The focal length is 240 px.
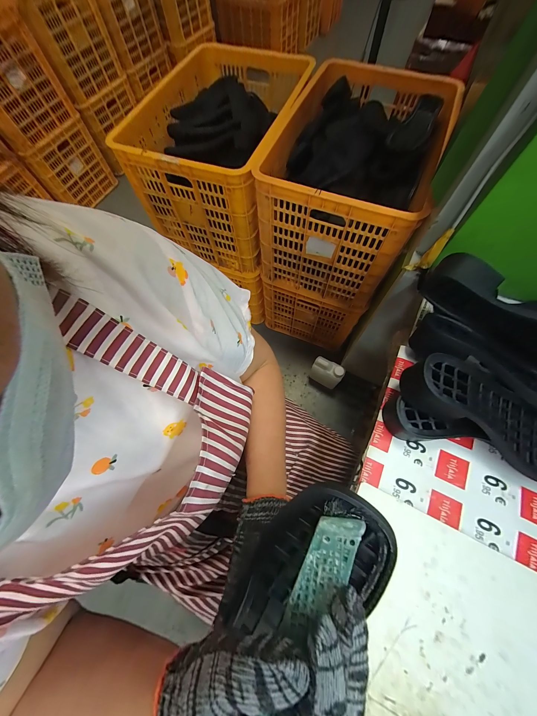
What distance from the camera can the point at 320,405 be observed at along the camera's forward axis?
1.17 meters

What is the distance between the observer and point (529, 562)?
0.964 feet

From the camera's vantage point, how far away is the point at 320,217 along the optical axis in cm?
62.3

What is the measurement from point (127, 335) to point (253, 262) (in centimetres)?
82.8

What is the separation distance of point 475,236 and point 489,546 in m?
0.44

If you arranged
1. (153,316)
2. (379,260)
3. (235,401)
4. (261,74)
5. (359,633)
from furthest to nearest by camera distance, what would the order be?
(261,74)
(379,260)
(235,401)
(153,316)
(359,633)

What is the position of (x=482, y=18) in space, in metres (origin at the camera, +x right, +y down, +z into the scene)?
(0.778, -1.238, 0.887)

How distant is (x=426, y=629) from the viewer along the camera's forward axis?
273 millimetres

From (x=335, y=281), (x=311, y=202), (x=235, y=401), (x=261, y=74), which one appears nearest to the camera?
(x=235, y=401)

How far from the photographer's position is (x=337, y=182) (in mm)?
798

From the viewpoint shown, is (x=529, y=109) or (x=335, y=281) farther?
(x=335, y=281)

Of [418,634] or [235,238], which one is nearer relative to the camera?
[418,634]

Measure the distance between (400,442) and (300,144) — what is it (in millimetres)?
860

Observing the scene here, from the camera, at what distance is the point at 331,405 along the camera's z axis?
115.4cm

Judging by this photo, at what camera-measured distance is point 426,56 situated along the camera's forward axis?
1411 millimetres

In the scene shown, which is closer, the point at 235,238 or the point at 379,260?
the point at 379,260

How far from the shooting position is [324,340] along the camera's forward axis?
1185 millimetres

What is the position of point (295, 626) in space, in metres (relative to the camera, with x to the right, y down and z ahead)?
(0.015, 0.154, 0.140)

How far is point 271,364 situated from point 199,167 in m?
0.60

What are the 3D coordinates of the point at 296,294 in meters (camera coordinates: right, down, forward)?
(0.109, -0.243, 0.934)

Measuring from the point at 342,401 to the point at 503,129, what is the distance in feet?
3.20

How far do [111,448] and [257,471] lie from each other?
0.16m

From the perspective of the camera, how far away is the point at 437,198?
1.698 feet
